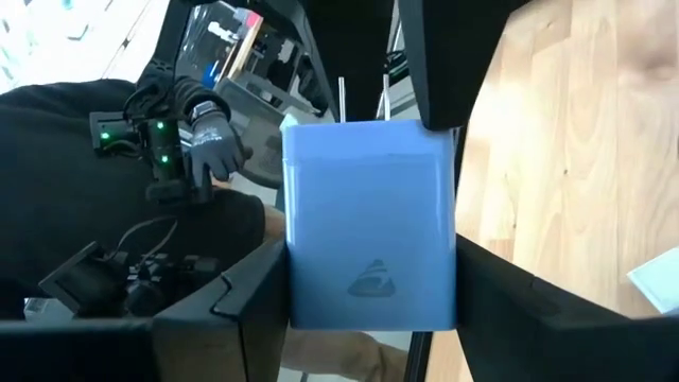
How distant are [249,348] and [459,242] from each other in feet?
0.20

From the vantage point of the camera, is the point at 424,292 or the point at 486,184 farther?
the point at 486,184

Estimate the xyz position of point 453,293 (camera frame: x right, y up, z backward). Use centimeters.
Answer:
(3.0, -2.7, -8.8)

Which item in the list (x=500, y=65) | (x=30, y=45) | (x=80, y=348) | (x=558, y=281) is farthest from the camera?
(x=30, y=45)

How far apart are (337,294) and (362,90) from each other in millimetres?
70

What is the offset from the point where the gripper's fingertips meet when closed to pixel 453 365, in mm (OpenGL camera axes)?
(113, -171, -257)

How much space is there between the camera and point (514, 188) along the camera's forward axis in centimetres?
39.6

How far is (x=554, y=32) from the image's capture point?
1.445 feet

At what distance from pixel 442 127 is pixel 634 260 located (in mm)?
299

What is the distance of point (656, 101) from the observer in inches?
12.16

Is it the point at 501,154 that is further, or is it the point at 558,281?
the point at 501,154

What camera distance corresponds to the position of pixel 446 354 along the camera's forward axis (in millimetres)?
379

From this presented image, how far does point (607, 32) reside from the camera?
1.240 feet

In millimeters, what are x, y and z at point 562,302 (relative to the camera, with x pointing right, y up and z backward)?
(41, -21, -63)

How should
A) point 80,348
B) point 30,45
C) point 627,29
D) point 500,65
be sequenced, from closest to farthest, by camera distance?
point 80,348 → point 627,29 → point 500,65 → point 30,45

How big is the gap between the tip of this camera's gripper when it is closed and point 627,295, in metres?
0.28

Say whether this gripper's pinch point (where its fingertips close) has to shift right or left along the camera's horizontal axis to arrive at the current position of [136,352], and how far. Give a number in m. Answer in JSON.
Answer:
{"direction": "left", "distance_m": 0.031}

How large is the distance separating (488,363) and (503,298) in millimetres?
18

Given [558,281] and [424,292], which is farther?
[558,281]

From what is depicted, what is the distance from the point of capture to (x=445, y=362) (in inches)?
14.84

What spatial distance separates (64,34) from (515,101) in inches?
178.90

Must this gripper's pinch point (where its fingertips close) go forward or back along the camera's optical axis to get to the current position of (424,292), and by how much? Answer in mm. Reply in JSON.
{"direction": "back", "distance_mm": 31}

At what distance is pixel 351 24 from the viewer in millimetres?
119

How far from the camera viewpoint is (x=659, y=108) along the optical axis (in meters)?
0.30

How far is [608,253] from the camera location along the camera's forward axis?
29.0cm

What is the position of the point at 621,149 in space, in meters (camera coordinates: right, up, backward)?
(0.262, 0.036, -0.316)
